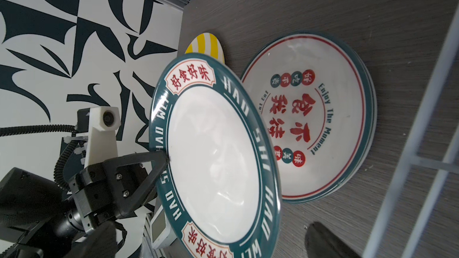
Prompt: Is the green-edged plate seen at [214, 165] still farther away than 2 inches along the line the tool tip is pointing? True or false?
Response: True

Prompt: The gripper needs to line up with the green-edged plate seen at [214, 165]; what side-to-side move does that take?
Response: From here, 0.2 inches to the left.

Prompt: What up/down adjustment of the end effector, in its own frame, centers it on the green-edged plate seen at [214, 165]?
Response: Shift 1.2 inches down.

